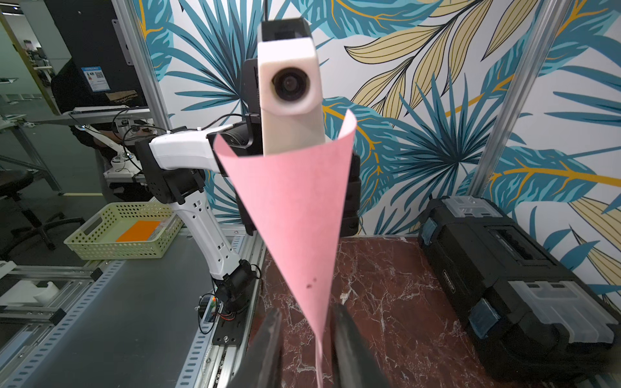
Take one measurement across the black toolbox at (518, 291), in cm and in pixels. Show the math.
Real size ≈ 25.6 cm
Opposite edges: (473, 344), (550, 255)
Size in pixels = √((550 − 473)² + (344 − 255)²) = 118 px
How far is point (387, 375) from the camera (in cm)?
47.8
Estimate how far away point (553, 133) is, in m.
0.525
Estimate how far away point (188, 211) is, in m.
0.437
